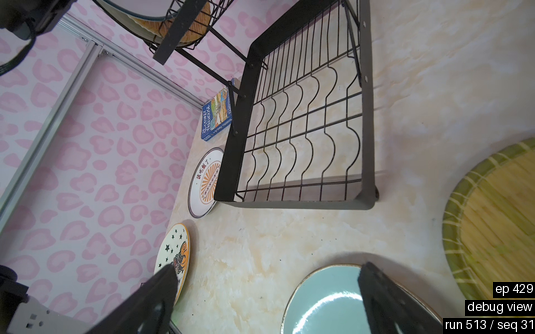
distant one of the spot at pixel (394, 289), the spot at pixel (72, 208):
the spot at pixel (72, 208)
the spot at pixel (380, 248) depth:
22.1 cm
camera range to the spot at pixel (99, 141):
65.0 cm
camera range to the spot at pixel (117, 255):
65.8 cm
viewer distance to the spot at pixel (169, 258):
57.9 cm
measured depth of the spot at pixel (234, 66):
66.5 cm
